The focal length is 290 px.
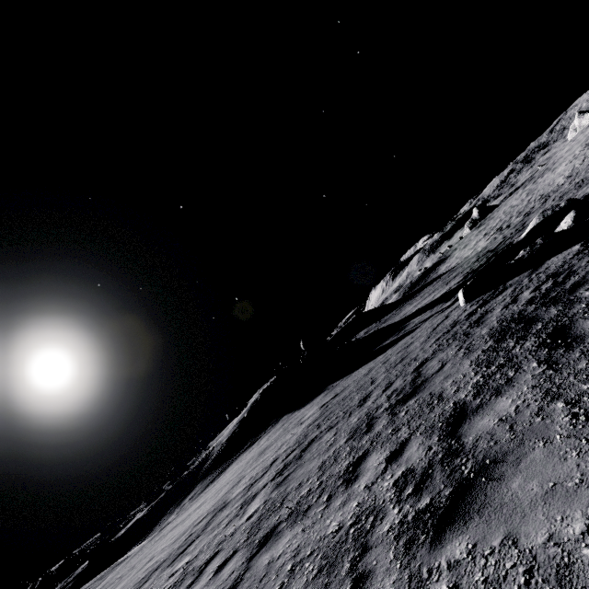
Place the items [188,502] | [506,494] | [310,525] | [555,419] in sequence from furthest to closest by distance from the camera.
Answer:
1. [188,502]
2. [310,525]
3. [555,419]
4. [506,494]

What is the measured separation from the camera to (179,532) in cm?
1149

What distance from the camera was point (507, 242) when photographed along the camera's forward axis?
25734mm

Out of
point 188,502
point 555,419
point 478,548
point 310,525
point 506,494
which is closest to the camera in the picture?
point 478,548

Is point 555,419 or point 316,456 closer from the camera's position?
point 555,419

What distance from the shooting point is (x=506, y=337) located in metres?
6.21

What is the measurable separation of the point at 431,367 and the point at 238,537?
608 cm

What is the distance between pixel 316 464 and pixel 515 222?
4563cm

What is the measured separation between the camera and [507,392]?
4336mm

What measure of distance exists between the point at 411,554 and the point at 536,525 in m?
1.21

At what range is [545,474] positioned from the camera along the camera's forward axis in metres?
2.71

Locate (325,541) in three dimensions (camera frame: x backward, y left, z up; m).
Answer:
(-4.13, -0.43, -3.47)

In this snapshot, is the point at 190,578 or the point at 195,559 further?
the point at 195,559

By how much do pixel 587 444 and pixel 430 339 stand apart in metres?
8.57

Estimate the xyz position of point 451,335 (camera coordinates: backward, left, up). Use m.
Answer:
(-9.34, -4.98, -1.30)

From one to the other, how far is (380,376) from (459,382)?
210 inches

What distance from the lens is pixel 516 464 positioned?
304 centimetres

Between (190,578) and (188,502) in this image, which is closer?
(190,578)

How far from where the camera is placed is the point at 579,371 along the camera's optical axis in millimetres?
3680

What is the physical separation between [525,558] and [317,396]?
51.4 feet

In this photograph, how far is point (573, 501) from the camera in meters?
2.33

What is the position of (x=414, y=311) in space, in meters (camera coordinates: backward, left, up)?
(-24.27, -9.90, -1.40)

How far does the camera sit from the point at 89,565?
69.4 ft
